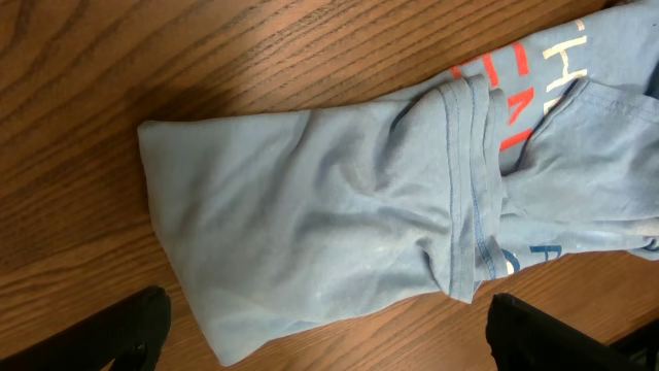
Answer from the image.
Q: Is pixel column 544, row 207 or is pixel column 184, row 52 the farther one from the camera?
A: pixel column 544, row 207
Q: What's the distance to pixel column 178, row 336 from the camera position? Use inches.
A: approx. 9.5 inches
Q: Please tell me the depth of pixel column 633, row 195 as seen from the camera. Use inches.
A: approx. 10.9 inches
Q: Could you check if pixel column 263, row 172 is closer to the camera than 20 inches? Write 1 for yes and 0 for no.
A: 1
